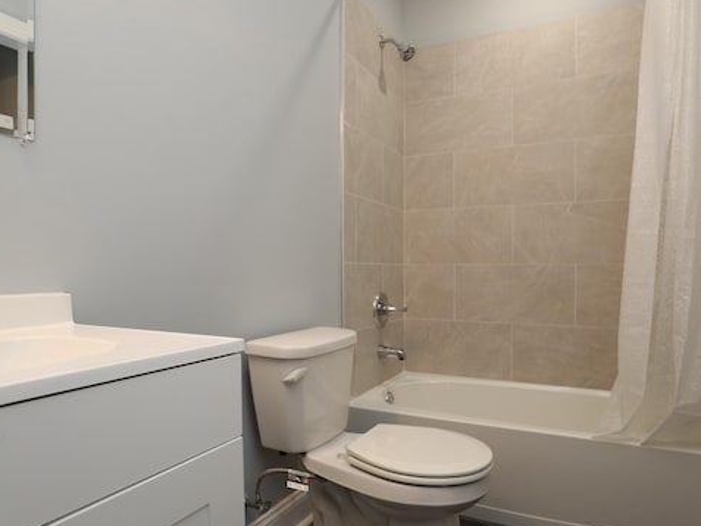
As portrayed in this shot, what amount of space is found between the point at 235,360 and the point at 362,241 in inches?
55.0

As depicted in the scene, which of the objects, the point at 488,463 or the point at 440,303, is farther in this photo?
the point at 440,303

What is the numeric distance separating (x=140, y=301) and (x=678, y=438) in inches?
66.4

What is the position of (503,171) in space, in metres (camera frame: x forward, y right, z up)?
(2.44, 0.74, 0.44)

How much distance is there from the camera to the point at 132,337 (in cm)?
90

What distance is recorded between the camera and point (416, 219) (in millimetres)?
2635

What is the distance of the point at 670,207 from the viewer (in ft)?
5.20

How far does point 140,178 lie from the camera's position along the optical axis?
4.03ft

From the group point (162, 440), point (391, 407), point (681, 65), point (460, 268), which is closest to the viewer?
point (162, 440)

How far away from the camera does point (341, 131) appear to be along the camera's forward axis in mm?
2068

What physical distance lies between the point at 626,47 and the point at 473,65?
0.67 m

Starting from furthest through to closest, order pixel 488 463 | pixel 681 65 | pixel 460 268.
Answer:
pixel 460 268 > pixel 681 65 > pixel 488 463

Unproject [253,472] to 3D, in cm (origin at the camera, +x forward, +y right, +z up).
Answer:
(159, -31, -67)

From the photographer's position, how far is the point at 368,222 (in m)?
2.27

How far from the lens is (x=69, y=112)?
1.08 meters

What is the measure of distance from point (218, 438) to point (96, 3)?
3.20 ft

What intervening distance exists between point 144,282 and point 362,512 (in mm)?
978

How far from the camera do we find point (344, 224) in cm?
208

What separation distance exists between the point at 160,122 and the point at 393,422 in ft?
4.52

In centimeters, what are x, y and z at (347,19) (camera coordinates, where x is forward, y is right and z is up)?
(212, -1, 101)

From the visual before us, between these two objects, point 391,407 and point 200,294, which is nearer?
point 200,294

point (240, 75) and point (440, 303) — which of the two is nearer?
point (240, 75)

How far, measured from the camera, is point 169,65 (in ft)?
4.31
